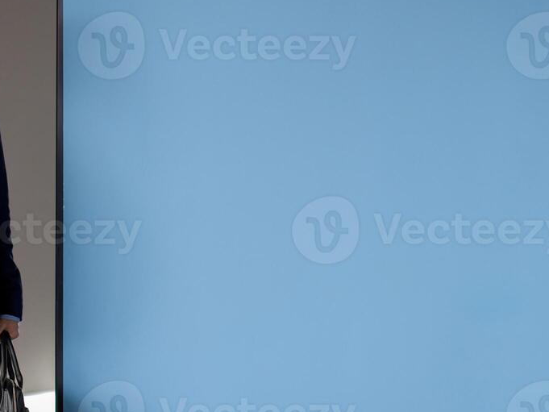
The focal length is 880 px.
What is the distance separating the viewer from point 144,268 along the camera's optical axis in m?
2.46

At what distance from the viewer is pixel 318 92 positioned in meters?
2.48

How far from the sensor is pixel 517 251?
2.46 m

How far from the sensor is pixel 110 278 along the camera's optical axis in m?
2.46

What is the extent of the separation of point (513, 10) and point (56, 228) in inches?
54.6

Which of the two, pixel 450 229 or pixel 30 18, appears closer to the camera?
pixel 450 229

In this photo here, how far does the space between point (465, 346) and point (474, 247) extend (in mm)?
269

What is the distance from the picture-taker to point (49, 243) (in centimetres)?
386

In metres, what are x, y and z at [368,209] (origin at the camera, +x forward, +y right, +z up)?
(2.47, 0.25, -0.01)

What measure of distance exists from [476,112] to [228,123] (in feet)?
2.20

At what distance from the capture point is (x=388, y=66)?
97.6 inches

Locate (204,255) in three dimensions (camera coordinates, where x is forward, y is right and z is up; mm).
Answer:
(2465, -199, -139)

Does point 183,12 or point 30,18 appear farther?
point 30,18

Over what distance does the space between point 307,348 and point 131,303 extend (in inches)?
20.2

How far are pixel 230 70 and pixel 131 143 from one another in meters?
0.34

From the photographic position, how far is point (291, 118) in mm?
2479

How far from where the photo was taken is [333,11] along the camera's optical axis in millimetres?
2484

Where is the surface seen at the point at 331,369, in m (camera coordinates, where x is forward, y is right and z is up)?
(2.45, 0.16, -0.46)

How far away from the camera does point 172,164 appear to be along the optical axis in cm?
247

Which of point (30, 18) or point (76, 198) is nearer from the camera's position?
point (76, 198)

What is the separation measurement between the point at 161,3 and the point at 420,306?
1.11 metres
